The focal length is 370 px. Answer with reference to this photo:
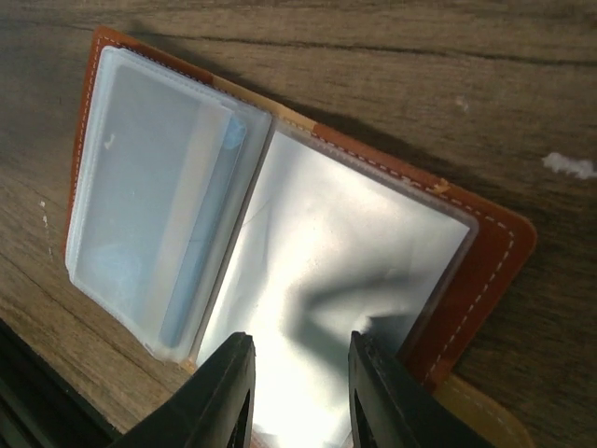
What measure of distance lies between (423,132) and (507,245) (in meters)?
0.03

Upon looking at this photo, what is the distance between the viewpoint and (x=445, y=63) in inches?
3.35

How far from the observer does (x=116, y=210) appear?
131 millimetres

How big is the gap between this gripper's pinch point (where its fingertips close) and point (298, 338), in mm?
12

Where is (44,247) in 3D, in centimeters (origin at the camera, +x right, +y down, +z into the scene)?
(-13.9, 1.3, 19.8)

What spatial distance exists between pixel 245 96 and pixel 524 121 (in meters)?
0.08

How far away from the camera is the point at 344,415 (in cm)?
10.2

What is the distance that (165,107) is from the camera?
0.375ft

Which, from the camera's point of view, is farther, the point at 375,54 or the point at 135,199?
the point at 135,199

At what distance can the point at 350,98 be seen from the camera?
98mm

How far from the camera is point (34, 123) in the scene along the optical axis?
0.631 feet

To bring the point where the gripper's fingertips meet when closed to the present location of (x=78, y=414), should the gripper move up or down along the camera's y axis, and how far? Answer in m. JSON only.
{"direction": "down", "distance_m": 0.076}

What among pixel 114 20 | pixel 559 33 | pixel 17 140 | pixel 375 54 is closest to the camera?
pixel 559 33

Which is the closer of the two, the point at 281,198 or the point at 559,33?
the point at 559,33

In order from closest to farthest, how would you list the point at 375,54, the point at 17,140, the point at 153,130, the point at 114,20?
the point at 375,54, the point at 153,130, the point at 114,20, the point at 17,140

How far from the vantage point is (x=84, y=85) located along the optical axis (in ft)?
0.51

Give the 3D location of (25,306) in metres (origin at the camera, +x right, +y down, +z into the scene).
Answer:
(-0.163, 0.050, 0.217)

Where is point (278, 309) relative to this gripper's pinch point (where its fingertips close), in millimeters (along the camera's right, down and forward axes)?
(-7, -9, 14)

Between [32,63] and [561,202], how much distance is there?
238mm

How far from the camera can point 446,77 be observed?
8.5cm

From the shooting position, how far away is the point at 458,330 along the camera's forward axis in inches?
3.35

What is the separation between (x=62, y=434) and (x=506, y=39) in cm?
27.5

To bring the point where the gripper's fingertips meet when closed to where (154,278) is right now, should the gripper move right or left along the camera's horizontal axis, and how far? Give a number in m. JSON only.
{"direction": "left", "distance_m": 0.052}

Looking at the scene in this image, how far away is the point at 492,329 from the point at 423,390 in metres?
0.03

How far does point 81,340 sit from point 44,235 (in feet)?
0.20

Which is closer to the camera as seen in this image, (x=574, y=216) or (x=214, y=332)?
(x=574, y=216)

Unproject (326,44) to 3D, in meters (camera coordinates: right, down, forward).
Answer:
(0.008, -0.050, 0.101)
